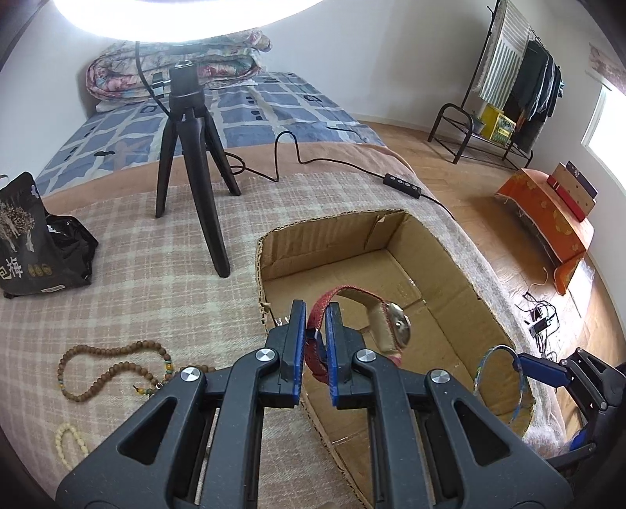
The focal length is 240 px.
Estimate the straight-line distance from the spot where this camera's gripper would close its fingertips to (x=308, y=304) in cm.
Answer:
9.1

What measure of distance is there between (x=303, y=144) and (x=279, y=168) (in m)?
0.104

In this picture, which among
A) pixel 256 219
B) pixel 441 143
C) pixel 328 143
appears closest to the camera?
pixel 256 219

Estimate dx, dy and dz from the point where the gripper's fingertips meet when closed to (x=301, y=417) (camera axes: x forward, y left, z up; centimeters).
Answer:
(2.4, 0.9, -9.9)

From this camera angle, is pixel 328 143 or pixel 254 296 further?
pixel 328 143

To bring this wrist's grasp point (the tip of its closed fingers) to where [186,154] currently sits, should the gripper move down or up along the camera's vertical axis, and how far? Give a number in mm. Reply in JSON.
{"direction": "up", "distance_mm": 115}

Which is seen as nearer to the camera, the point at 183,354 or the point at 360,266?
the point at 183,354

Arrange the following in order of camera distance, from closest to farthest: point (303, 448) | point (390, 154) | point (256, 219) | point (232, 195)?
point (303, 448), point (256, 219), point (232, 195), point (390, 154)

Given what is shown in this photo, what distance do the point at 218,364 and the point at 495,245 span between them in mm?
1199

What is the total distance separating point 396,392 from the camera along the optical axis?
0.059 meters

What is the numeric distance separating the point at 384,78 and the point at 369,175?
149.3 centimetres

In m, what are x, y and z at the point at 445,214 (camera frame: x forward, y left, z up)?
(0.368, -0.227, 0.056)

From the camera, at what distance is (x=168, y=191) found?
0.298 m

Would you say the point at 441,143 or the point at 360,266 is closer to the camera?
the point at 360,266

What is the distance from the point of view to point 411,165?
4.072 ft

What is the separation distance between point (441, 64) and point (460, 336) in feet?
6.764

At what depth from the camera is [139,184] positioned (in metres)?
0.297

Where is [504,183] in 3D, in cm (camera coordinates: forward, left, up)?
(153.1, -162.9, 54.7)

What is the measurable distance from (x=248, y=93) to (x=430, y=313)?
86.3 cm

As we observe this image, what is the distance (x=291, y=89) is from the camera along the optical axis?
2.753 ft

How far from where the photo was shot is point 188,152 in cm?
17.5

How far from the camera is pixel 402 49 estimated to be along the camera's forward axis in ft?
3.855

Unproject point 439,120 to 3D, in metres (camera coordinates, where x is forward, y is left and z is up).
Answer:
(1.460, -0.948, 0.953)

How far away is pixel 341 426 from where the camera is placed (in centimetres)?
15.0

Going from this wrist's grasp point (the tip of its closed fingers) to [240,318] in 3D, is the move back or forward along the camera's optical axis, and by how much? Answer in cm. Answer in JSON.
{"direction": "forward", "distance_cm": 7.4}

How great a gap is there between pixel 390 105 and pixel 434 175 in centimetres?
75.8

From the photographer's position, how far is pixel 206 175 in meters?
0.193
